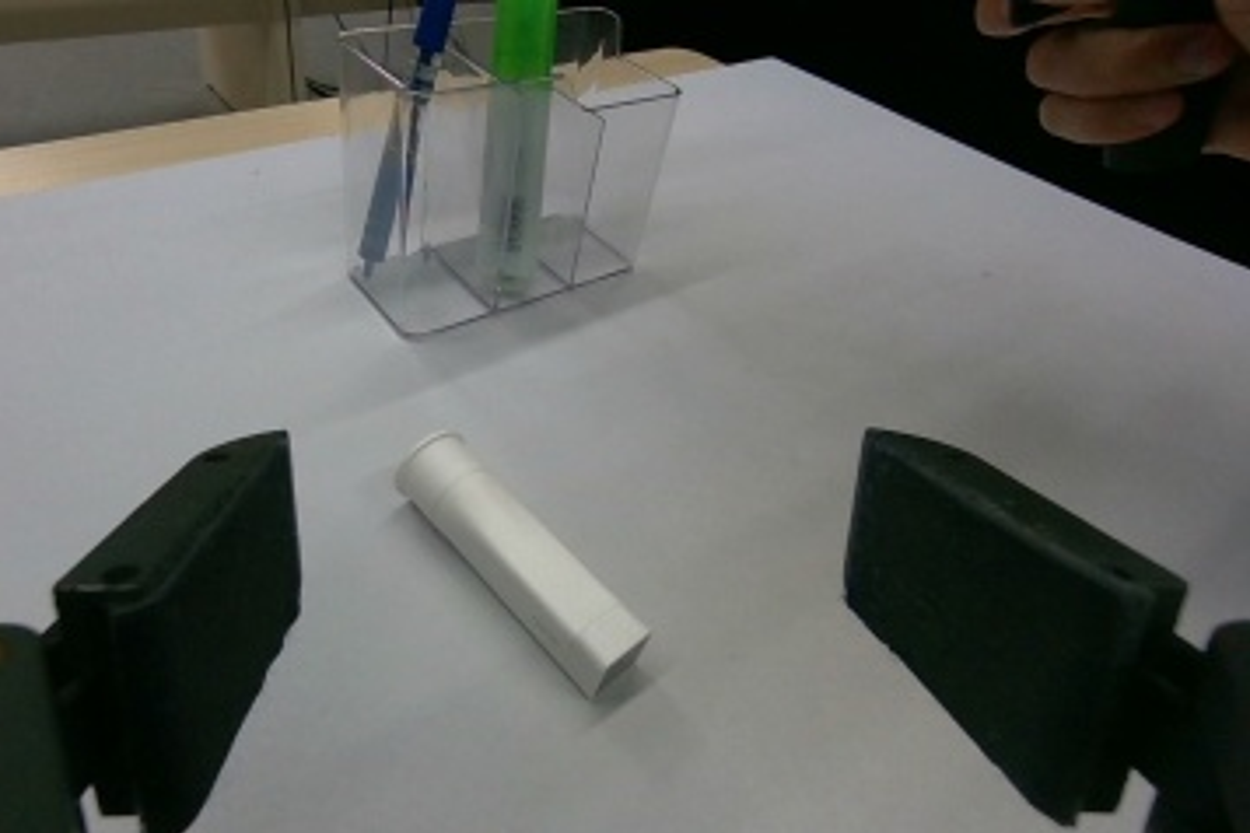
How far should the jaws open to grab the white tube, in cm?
2.3

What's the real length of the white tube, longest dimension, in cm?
8.9

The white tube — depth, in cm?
21.3

